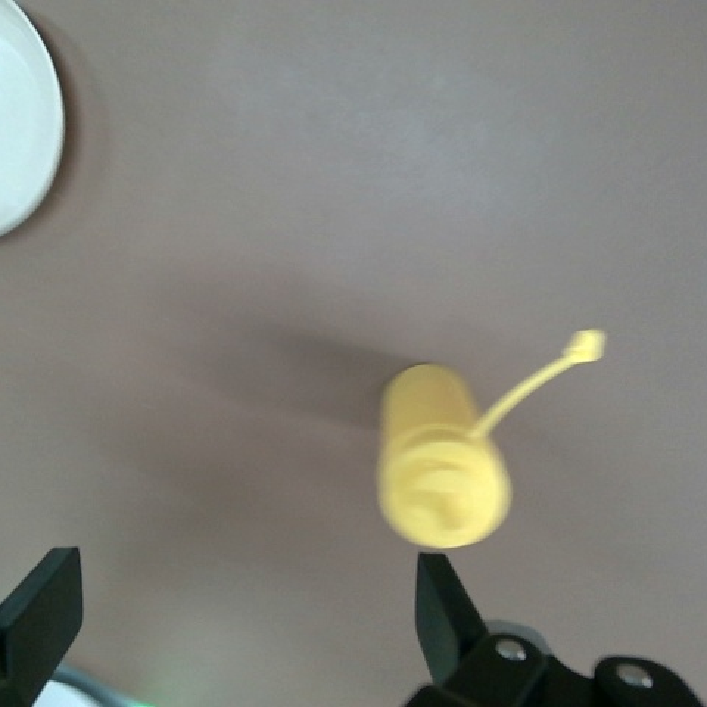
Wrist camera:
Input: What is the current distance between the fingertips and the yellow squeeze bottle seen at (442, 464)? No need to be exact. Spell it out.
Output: Fifteen centimetres.
